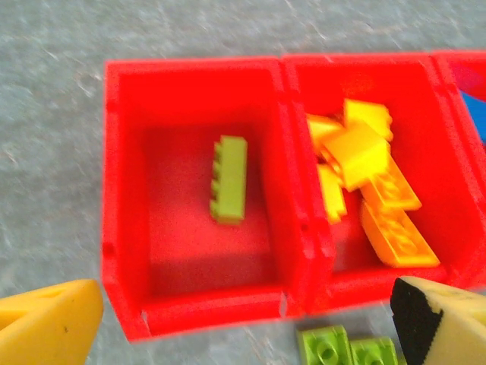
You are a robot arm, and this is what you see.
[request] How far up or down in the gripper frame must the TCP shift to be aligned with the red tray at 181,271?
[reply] Down by 9.3 centimetres.
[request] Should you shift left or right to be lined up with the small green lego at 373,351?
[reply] Right.
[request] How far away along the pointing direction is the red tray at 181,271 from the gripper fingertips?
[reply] 11.1 centimetres.
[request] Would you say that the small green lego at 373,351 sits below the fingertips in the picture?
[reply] Yes.
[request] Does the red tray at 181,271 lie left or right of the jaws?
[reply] Left.
